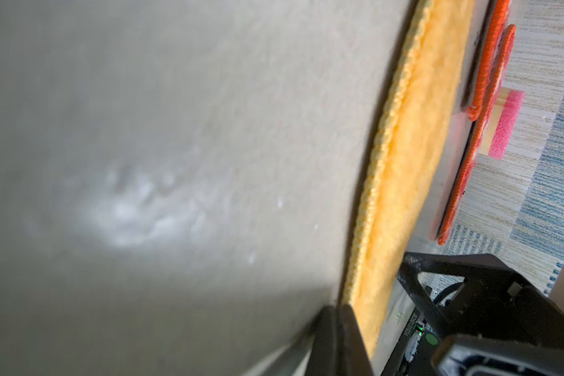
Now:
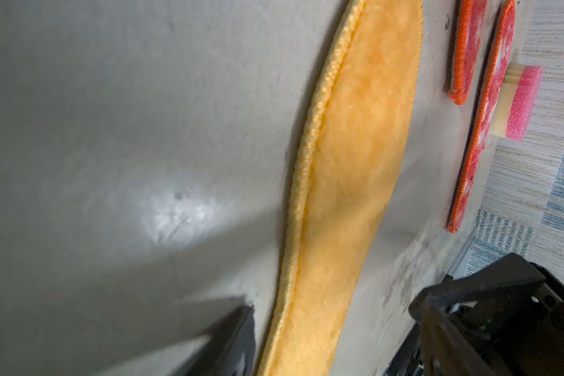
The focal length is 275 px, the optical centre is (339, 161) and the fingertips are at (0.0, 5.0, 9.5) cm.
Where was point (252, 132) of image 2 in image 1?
[344, 130]
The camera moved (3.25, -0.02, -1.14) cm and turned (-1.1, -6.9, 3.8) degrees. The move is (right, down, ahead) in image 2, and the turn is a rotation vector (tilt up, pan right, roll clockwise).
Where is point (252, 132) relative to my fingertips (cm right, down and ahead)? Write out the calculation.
Same point in image 1: (344, 130)
Lens distortion: small
With the camera's turn undone = (344, 130) rotated by (1.1, 6.9, -3.8) degrees = (375, 123)
Disparity in x = 375 - 252 = 123 px
Pixels from centre = 375 - 339 = 36 px
Depth = (focal length · move right - pixels from centre · move ahead) / disparity = (275 · 3.25 - 36 · (-1.14)) / 123 = (893.75 - (-41.04)) / 123 = 934.79 / 123 = 7.6 cm
Right of the camera = (x - centre x) · depth / focal length = (252 - 339) · 7.6 / 275 = -2.4 cm
Down from the camera = (y - centre y) · depth / focal length = (132 - 161) · 7.6 / 275 = -0.8 cm
From the fingertips = (right, down, depth) - fingertips = (-2.4, -0.8, 7.6) - (0.0, 5.0, 9.5) = (-2.4, -5.8, -1.9) cm
If I closed now, would that point be between the fingertips? no
